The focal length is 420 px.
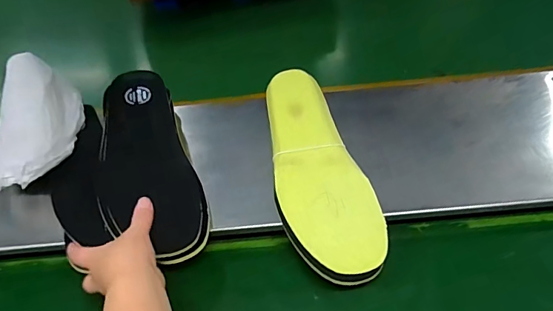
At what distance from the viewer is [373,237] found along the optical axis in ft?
1.45

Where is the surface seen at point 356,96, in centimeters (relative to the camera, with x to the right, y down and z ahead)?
(12.1, -8.9, 62.7)

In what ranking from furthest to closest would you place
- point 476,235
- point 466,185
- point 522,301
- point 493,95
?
point 493,95 > point 466,185 > point 476,235 > point 522,301

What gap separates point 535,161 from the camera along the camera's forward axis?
0.54m

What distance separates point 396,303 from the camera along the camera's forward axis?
41.8cm

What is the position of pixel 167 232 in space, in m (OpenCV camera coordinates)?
(-0.116, 0.081, 0.439)

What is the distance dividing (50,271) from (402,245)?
406mm

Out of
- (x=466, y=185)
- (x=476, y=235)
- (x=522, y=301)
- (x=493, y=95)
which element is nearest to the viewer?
(x=522, y=301)

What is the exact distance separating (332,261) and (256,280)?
3.41 inches

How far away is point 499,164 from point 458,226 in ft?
0.41

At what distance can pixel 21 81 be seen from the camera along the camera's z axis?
569 mm

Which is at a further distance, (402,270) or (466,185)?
(466,185)

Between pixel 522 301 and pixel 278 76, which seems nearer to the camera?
pixel 522 301

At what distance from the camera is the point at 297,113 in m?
0.56

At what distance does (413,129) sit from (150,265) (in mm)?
408

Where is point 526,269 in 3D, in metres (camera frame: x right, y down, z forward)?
(0.268, 0.123, 0.445)

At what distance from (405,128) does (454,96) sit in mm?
91

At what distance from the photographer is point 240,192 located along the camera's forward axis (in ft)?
2.82

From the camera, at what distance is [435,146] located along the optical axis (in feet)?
1.90

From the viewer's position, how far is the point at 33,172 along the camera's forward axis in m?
0.50

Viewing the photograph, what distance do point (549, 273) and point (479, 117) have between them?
0.24m

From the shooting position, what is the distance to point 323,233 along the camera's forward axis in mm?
446

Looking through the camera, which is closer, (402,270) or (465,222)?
(402,270)
